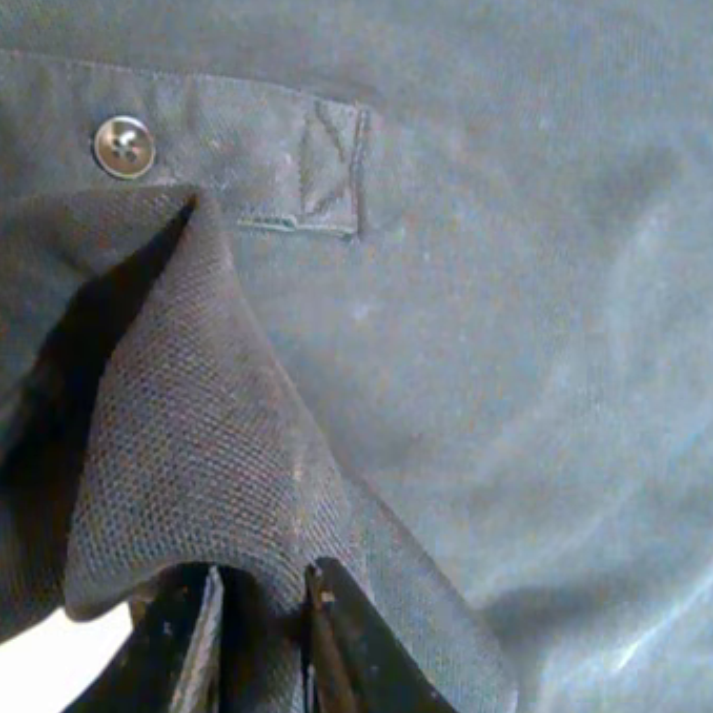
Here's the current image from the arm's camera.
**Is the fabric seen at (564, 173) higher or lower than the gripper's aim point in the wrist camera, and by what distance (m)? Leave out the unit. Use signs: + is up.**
+0.033

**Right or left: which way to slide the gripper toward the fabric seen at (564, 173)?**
right

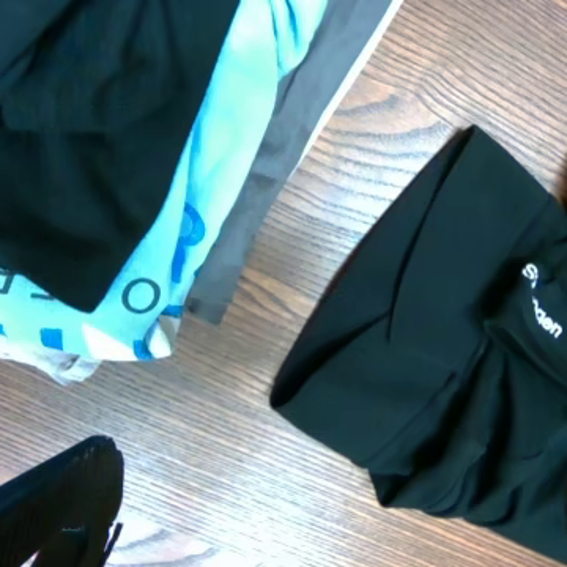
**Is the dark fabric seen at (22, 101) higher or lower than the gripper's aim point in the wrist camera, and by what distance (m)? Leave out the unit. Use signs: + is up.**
+0.054

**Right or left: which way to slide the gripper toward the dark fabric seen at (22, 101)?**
left

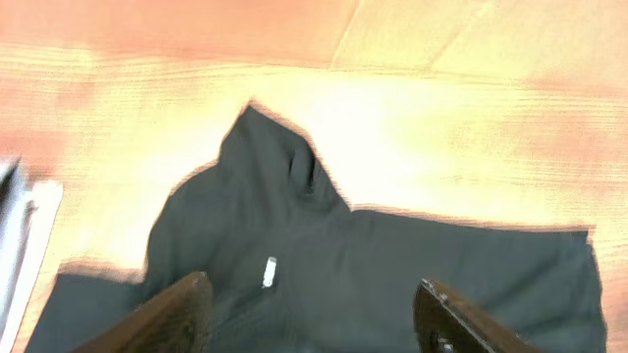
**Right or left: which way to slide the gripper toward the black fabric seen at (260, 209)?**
left

